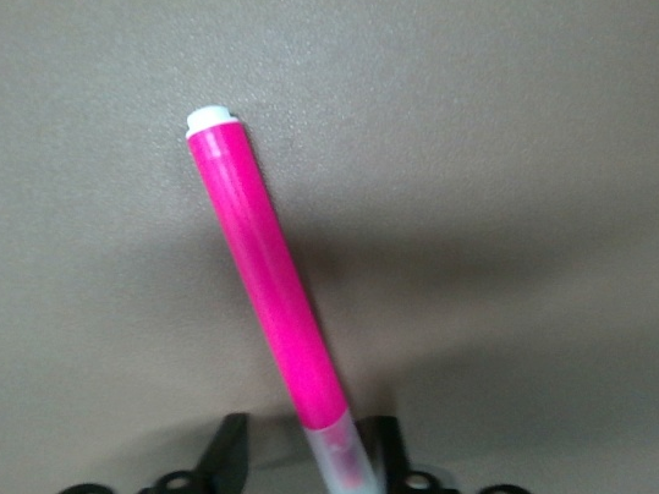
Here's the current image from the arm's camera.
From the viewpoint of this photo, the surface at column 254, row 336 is 5.8 inches away.
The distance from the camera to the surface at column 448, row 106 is 5.4 inches.
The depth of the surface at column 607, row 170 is 5.5 inches.
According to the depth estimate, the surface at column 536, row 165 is 5.5 inches from the camera.
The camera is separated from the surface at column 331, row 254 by 5.6 inches.
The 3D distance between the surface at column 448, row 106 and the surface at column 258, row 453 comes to 4.9 inches.
